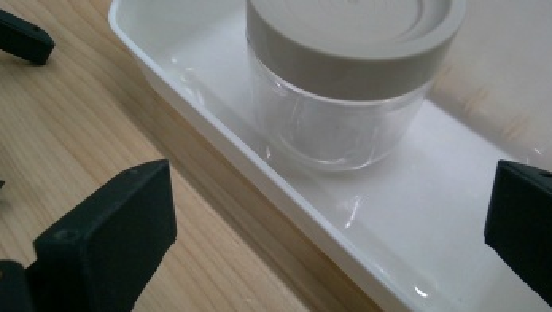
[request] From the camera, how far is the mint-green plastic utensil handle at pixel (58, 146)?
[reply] Not in frame.
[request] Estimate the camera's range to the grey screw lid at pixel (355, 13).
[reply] 12.3cm.
